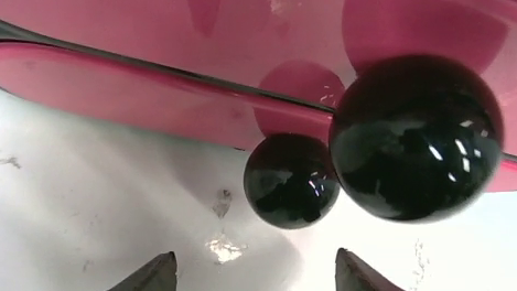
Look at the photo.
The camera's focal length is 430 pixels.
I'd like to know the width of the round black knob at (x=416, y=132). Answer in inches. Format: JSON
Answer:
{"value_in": 1.1}
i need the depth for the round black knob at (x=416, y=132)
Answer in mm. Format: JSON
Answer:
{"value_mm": 68}
